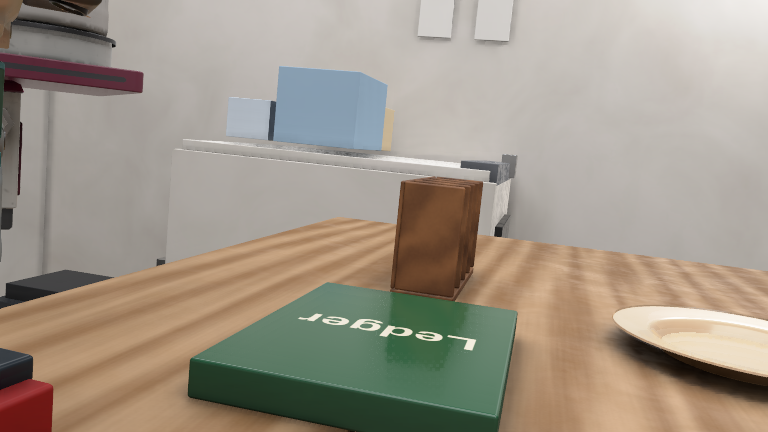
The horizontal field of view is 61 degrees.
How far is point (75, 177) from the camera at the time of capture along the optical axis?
9.690ft

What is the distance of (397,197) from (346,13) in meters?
1.145

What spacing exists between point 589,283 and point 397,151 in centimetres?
184.5

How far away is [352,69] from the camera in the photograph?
2.603 metres

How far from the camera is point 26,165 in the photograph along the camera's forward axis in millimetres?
2870

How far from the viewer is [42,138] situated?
294.2 centimetres

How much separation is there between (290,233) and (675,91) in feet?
6.144

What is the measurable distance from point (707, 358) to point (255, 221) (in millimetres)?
1525

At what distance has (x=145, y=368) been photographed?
0.376 m

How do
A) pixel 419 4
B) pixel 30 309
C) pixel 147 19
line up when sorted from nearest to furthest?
pixel 30 309
pixel 419 4
pixel 147 19

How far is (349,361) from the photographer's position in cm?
35.6

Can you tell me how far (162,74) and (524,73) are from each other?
5.012 ft

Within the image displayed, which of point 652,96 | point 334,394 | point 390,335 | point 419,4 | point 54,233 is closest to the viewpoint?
point 334,394

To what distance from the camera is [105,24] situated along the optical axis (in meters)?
0.828

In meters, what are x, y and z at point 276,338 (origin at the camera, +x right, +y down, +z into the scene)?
(-0.063, 0.072, 0.384)

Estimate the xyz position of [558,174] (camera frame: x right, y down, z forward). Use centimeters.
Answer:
(65.6, -15.6, 244.6)

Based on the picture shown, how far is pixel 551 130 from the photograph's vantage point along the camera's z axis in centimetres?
243.9

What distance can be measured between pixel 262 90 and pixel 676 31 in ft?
5.239

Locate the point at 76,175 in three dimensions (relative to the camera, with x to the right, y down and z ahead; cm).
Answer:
(-139.4, -18.4, 295.1)

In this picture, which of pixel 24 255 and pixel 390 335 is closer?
pixel 390 335

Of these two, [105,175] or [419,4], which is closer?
[419,4]

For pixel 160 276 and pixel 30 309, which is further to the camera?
pixel 160 276

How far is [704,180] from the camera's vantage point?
7.635ft
